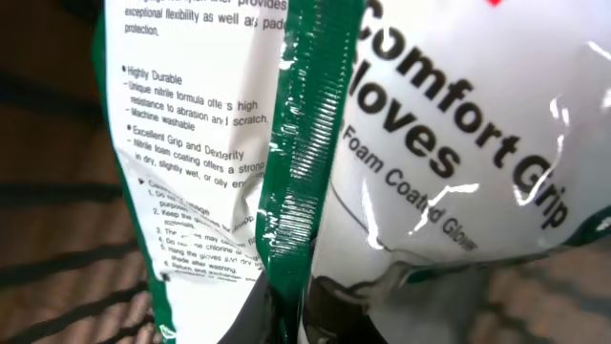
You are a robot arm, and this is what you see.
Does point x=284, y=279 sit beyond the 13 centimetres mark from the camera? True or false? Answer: false
